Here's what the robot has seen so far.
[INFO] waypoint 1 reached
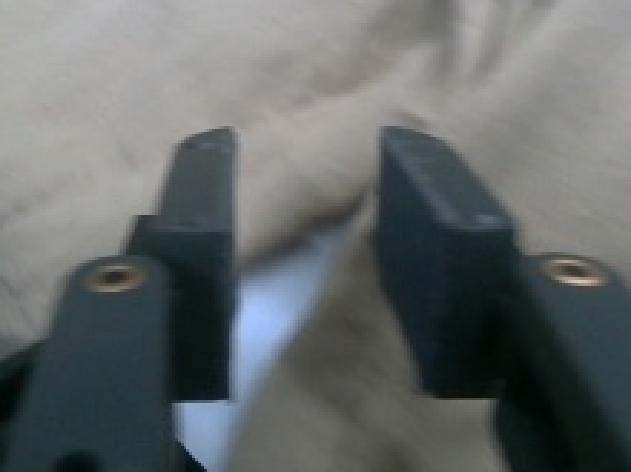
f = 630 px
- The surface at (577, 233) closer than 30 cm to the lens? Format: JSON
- {"estimate": true}
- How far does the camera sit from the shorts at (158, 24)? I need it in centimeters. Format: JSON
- {"estimate_cm": 15.3}
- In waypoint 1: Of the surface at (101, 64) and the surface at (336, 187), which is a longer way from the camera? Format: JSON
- {"estimate": "surface at (101, 64)"}
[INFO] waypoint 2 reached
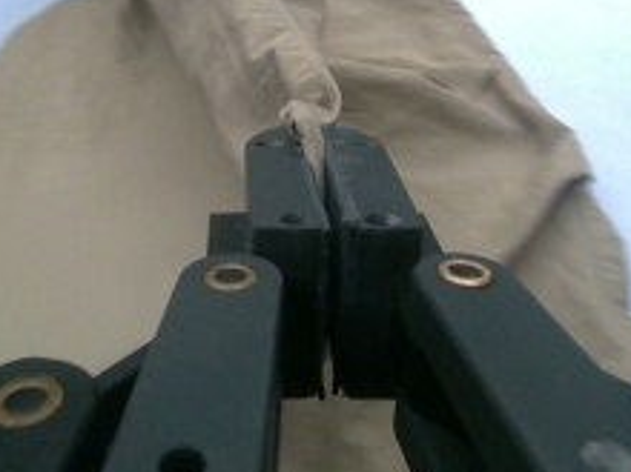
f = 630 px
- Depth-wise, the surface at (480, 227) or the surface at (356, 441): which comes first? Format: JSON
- {"estimate": "surface at (356, 441)"}
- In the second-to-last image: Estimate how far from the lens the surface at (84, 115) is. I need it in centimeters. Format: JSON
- {"estimate_cm": 14.2}
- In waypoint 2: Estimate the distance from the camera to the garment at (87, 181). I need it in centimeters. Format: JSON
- {"estimate_cm": 27.9}
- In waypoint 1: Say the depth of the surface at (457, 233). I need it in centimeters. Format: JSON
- {"estimate_cm": 7.9}
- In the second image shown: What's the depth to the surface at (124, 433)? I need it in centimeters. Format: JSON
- {"estimate_cm": 5.3}
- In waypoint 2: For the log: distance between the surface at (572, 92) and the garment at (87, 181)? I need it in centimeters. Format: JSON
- {"estimate_cm": 24.2}
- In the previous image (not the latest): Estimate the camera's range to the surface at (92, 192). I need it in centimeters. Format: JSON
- {"estimate_cm": 13.1}
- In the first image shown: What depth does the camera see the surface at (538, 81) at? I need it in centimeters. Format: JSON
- {"estimate_cm": 13.3}
